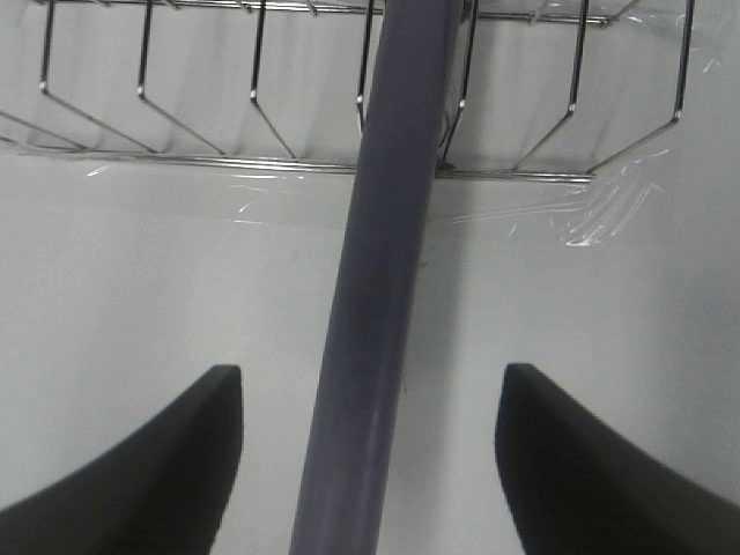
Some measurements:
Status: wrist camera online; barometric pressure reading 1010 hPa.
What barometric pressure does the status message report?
The reported barometric pressure is 1010 hPa.
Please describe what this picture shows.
A long, dark bar-like object extends across a pale surface and over part of a metal wire rack, with two dark gripper fingers visible at the lower edge.
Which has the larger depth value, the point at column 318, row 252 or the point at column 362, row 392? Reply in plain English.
Looks like the point at column 318, row 252.
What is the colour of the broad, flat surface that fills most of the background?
The surface is pale grey.
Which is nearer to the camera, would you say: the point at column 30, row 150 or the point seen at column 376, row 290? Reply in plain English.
The point seen at column 376, row 290 is in front.
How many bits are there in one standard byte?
Eight bits.
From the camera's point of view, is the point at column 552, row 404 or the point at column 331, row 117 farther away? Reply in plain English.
The point at column 331, row 117 is the farther one.
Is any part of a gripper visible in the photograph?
Yes, it is.
